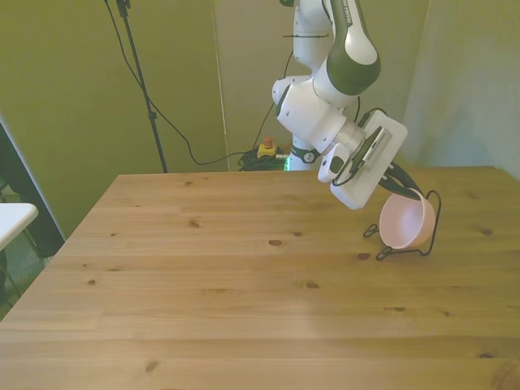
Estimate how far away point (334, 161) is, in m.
0.61
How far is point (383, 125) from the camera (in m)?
0.65
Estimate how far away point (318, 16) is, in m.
0.69
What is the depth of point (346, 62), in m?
0.56
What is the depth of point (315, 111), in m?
0.61
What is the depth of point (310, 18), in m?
0.71
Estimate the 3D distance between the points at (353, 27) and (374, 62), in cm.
8.8
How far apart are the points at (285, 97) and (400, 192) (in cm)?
29.7
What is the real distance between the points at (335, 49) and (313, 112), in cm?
11.3
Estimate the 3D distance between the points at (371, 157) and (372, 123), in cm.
6.9
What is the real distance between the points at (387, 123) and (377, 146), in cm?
5.3
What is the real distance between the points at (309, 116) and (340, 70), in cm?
9.6
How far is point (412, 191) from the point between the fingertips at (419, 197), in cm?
2.6
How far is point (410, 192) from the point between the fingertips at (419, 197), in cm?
2.9
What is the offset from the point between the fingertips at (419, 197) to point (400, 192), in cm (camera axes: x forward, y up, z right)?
-0.9, 1.0, -4.4
